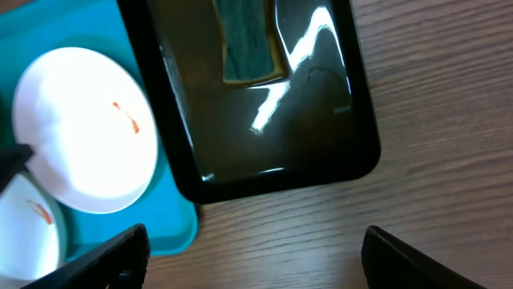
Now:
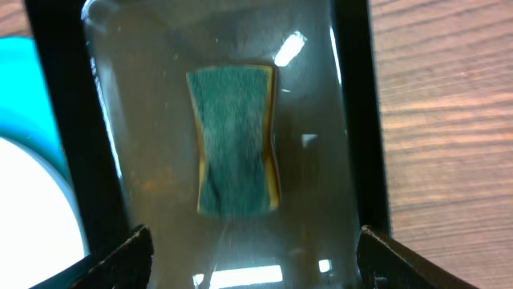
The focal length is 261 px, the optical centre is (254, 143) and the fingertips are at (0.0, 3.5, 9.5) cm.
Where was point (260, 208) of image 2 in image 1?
[266, 69]
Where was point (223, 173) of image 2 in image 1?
[237, 46]
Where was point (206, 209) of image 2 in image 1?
[229, 75]
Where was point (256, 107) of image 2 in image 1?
out of view
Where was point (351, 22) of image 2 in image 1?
out of view
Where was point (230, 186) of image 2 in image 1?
[243, 54]
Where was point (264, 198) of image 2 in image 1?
[268, 62]
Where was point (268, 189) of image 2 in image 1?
[272, 58]
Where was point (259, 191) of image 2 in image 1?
[264, 57]
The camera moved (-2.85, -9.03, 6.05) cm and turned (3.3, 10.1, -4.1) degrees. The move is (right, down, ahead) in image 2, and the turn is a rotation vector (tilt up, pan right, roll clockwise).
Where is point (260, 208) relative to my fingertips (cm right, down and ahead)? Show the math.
In image 1: (266, 69)
Lens distortion: small
Corrected for the turn = (266, 69) rotated by (-3.3, -10.1, 4.1) degrees = (225, 84)
Parallax in y = 84 - 208 = -124 px
Pixels from centre = 84 - 143 = -59 px
Depth = (focal length * move down - pixels from centre * move ahead) / parallax = (261 * (-9.03) - (-59) * 6.05) / (-124) = (-2356.83 - (-356.95)) / (-124) = -1999.88 / (-124) = 16.1 cm
Right of the camera = (x - centre x) * depth / focal length = (260 - 254) * 16.1 / 261 = 0.4 cm
Down from the camera = (y - centre y) * depth / focal length = (208 - 143) * 16.1 / 261 = 4.0 cm
Offset = (right, down, depth) - fingertips = (0.4, 4.0, 16.1) - (0.0, 3.5, 9.5) = (0.4, 0.5, 6.6) cm
Between the fingers? no
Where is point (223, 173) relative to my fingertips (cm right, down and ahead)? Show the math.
In image 1: (237, 46)
Lens distortion: small
Corrected for the turn = (237, 46) rotated by (-3.3, -10.1, 4.1) degrees = (197, 58)
Parallax in y = 58 - 173 = -115 px
Pixels from centre = 58 - 143 = -85 px
Depth = (focal length * move down - pixels from centre * move ahead) / parallax = (261 * (-9.03) - (-85) * 6.05) / (-115) = (-2356.83 - (-514.25)) / (-115) = -1842.58 / (-115) = 16.0 cm
Right of the camera = (x - centre x) * depth / focal length = (223 - 254) * 16.0 / 261 = -1.9 cm
Down from the camera = (y - centre y) * depth / focal length = (173 - 143) * 16.0 / 261 = 1.8 cm
Offset = (right, down, depth) - fingertips = (-1.9, 1.8, 16.0) - (0.0, 3.5, 9.5) = (-1.9, -1.7, 6.5) cm
Between the fingers? no
